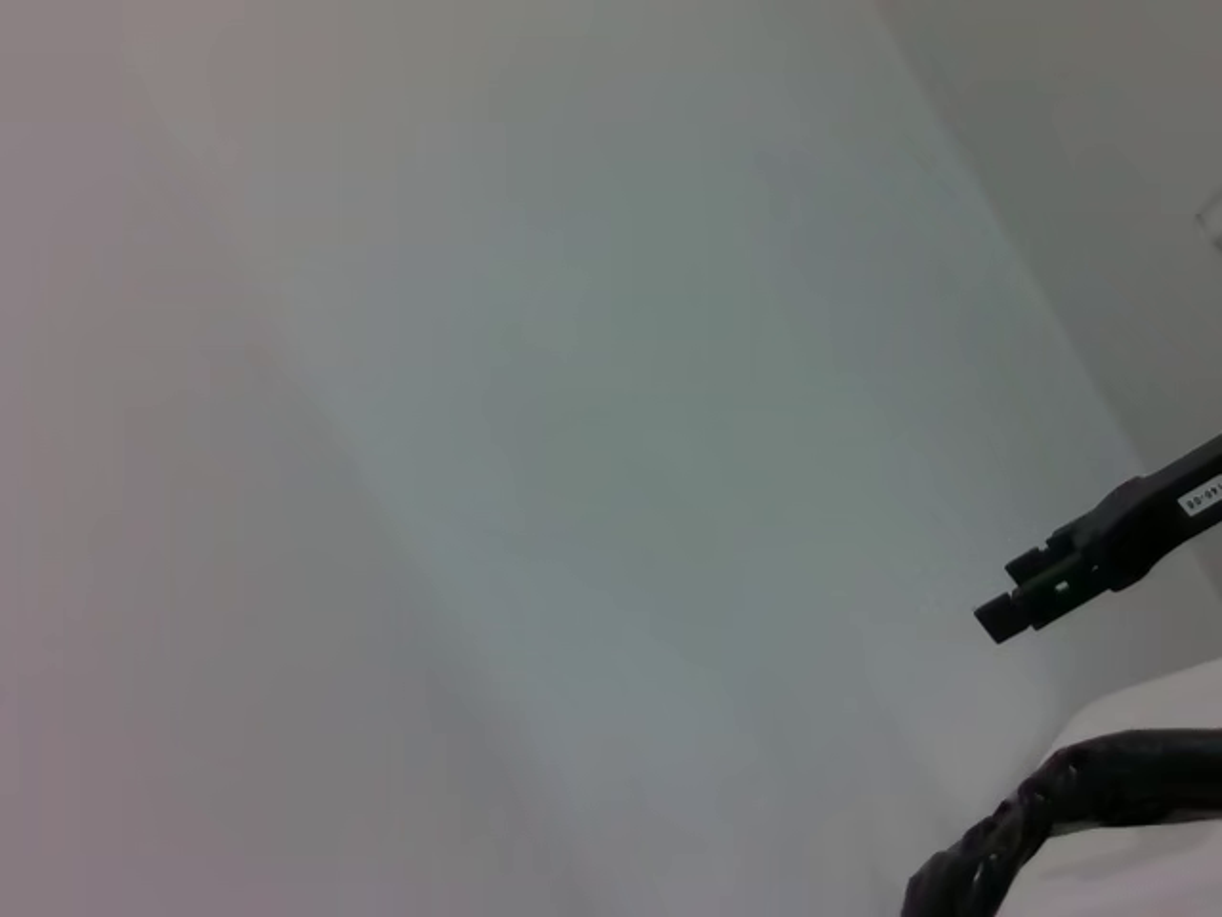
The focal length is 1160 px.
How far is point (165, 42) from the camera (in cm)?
45.2
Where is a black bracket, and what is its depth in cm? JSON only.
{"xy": [1106, 554], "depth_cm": 32.1}
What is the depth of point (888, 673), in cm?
54.9
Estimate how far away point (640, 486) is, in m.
0.50
